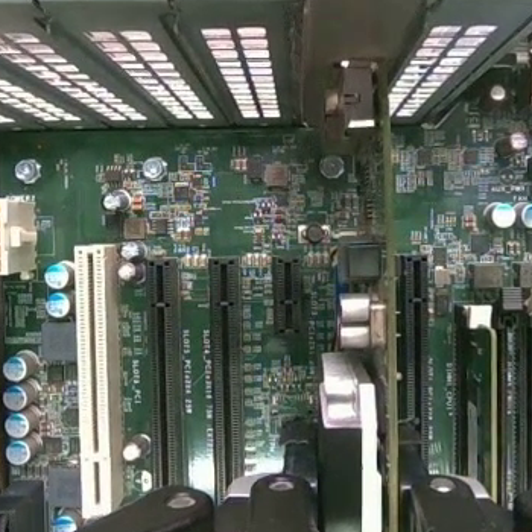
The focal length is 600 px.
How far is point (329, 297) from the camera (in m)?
0.198
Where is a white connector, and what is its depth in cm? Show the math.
Position in the image: (15, 215)
Endpoints: (1, 198), (1, 275)
Size in the image = 275 - 198 = 77 px
True size: about 2.3 cm
Depth = focal length * true size / size in the image = 600 * 2.3 / 77 = 17.9 cm
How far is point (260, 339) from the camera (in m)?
0.199
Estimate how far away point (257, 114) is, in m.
0.179
